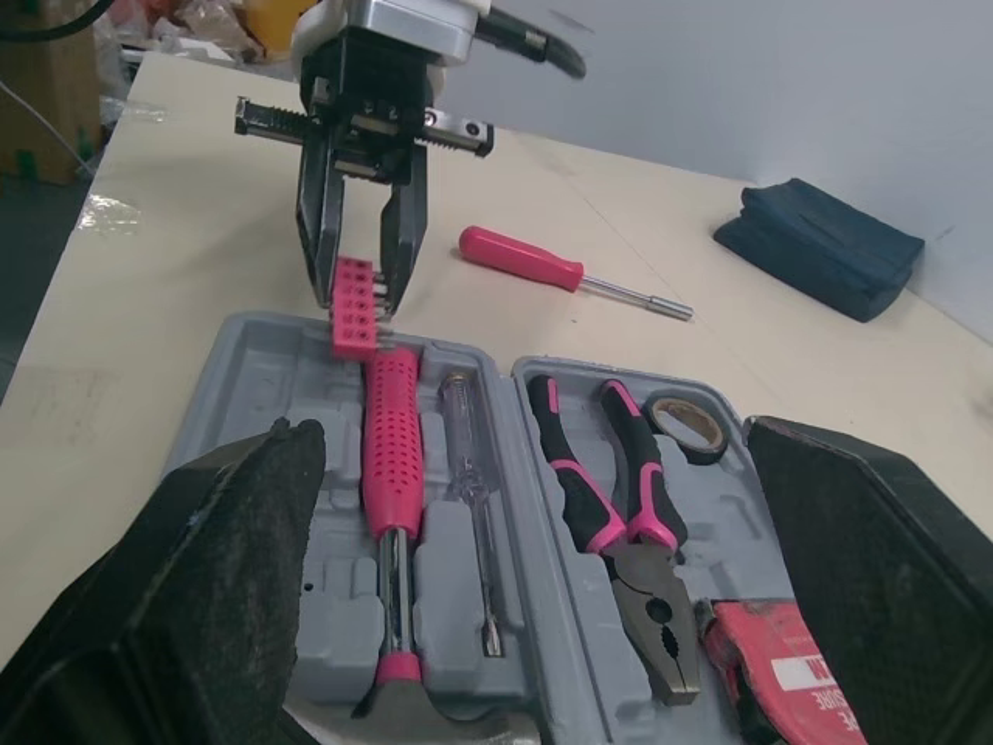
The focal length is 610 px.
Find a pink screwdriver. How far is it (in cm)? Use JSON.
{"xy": [536, 256], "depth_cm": 41.0}
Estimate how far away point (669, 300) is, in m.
0.465
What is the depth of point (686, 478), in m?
0.266
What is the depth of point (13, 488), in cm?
19.4
